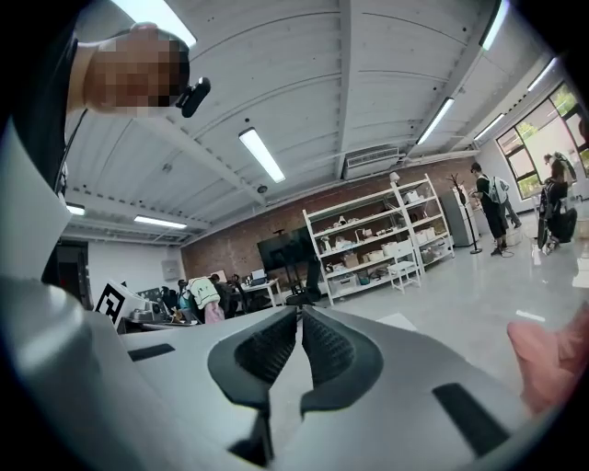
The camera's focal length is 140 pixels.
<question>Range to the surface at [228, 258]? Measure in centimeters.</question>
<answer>About 386.4 centimeters from the camera.</answer>
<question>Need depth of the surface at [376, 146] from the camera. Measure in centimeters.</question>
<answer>Estimated at 246.9 centimeters.</answer>
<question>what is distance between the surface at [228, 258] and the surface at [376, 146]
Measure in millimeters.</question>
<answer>My estimate is 4796 millimeters.</answer>
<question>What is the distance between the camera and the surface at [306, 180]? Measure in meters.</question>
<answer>The surface at [306, 180] sits about 3.424 meters away.</answer>
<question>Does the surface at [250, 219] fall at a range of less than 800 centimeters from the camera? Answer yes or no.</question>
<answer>Yes</answer>
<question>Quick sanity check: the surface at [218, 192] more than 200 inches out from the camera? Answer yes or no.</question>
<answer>No</answer>
